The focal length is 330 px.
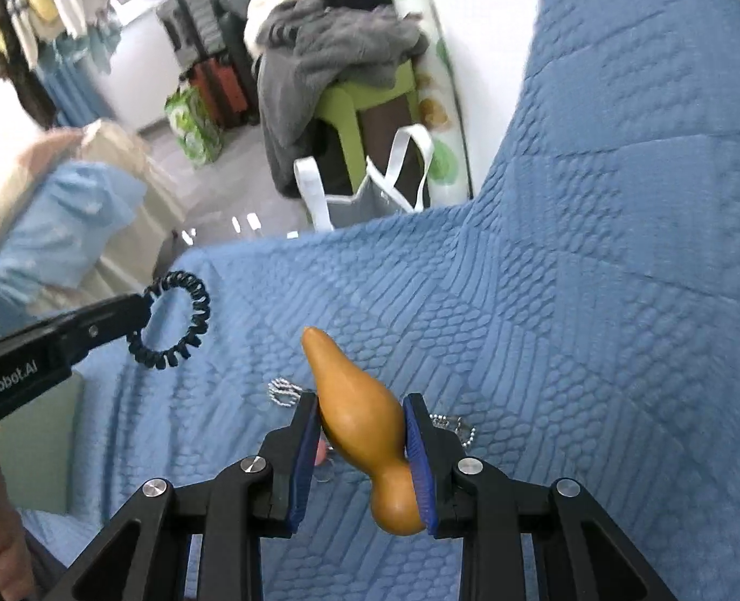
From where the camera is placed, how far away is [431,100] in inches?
24.25

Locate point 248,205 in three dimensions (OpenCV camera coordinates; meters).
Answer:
(-0.415, -0.330, 1.052)

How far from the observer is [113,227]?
0.578m

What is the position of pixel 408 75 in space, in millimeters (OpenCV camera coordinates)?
(84, -464, 564)

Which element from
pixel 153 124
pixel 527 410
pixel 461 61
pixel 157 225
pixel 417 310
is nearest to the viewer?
pixel 527 410

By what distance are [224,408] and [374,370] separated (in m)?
0.130

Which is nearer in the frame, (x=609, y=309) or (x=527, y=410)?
(x=609, y=309)

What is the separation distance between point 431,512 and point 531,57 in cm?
26.0

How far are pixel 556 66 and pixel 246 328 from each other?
1.049 ft

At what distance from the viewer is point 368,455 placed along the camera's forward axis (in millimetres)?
99

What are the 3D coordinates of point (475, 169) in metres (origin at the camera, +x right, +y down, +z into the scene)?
(0.226, -0.281, 0.644)

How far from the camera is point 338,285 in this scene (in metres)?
0.301

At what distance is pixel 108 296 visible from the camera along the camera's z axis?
606mm

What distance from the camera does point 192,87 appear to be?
1.094 metres

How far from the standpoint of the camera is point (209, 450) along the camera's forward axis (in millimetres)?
227

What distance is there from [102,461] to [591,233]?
0.443 meters

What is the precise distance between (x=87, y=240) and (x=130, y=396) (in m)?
0.506

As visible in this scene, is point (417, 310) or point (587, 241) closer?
point (587, 241)

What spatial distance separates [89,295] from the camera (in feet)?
1.751

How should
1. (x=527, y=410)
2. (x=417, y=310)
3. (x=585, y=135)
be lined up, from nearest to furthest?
1. (x=585, y=135)
2. (x=527, y=410)
3. (x=417, y=310)

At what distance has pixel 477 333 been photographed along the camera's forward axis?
0.851 feet

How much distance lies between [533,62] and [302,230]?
833 mm
